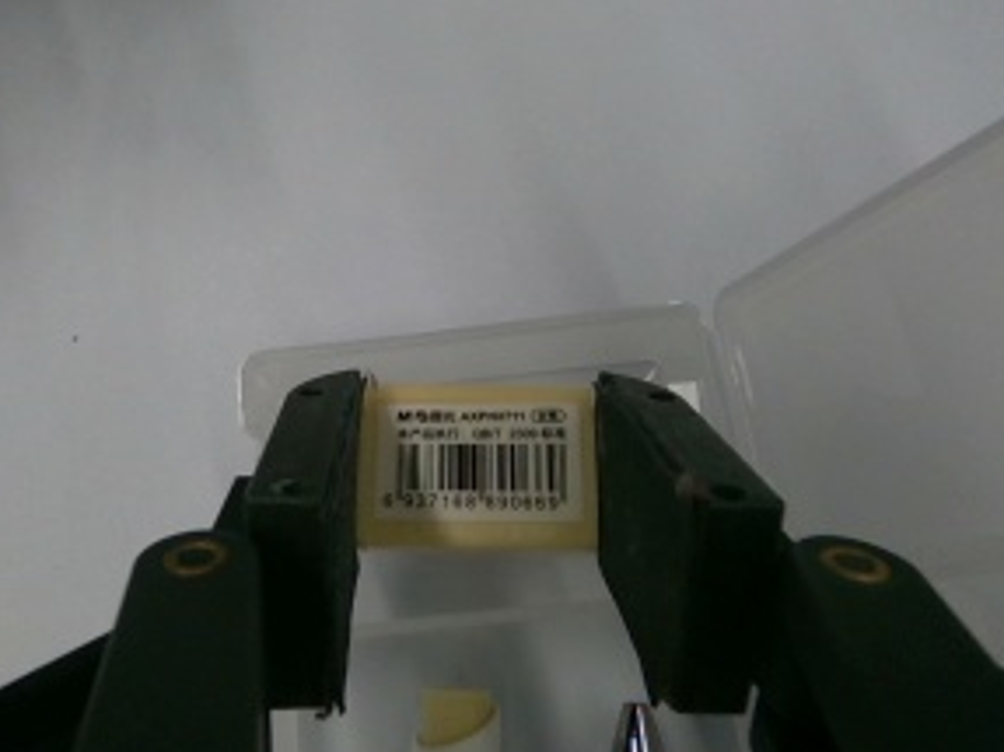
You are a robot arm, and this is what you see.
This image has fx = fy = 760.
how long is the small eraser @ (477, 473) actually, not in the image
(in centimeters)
2.6 centimeters
